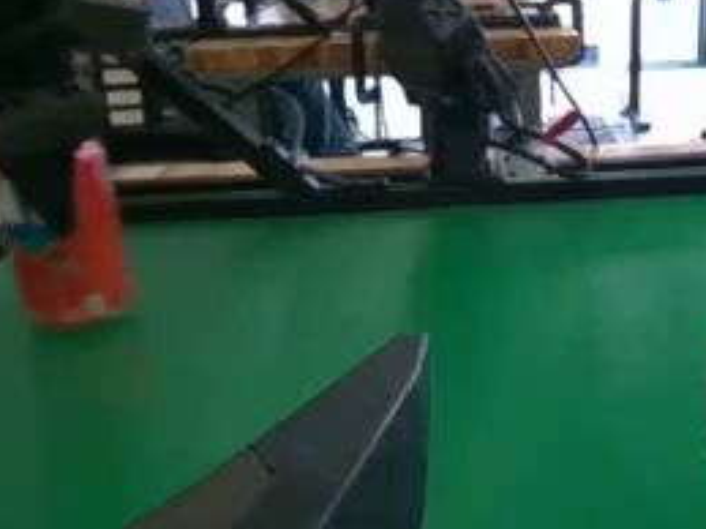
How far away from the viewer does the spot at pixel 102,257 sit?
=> 60.1 centimeters.
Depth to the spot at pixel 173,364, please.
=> 53.8 centimeters.
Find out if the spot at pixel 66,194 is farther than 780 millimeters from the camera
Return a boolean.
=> False
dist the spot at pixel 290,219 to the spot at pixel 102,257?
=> 19.4 centimeters.
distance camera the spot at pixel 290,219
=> 75.9 centimeters.
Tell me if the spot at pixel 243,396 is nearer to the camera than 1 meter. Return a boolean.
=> True
